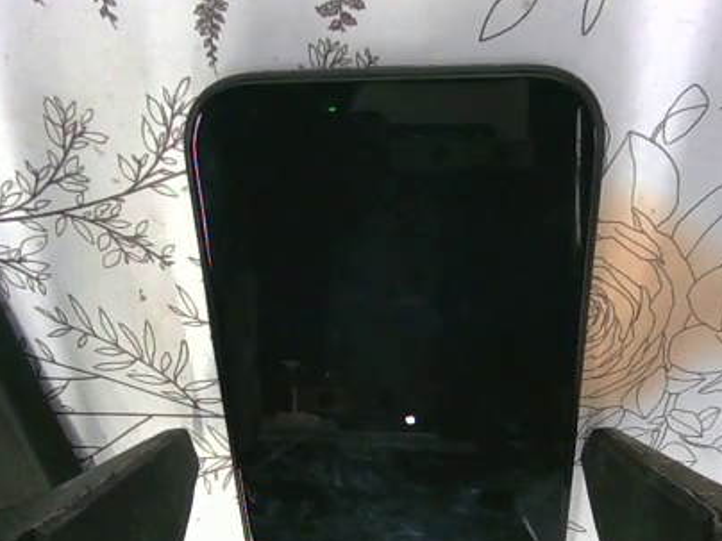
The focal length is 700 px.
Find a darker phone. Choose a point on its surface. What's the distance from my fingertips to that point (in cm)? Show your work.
Where the fingertips would meet: pixel (384, 450), depth ≈ 14.9 cm
Darker phone: pixel (395, 218), depth ≈ 12.4 cm
Ahead = object depth - fingertip depth = 12.4 - 14.9 = -2.5 cm
Right of the fingertips ≈ 0.2 cm
Down from the fingertips ≈ -4.4 cm
Distance = √(ahead² + right² + down²) = √((-2.5)² + 0.2² + (-4.4)²) = 5.1 cm
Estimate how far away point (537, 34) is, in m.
0.12
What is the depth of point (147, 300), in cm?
14.1
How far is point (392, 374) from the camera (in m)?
0.14
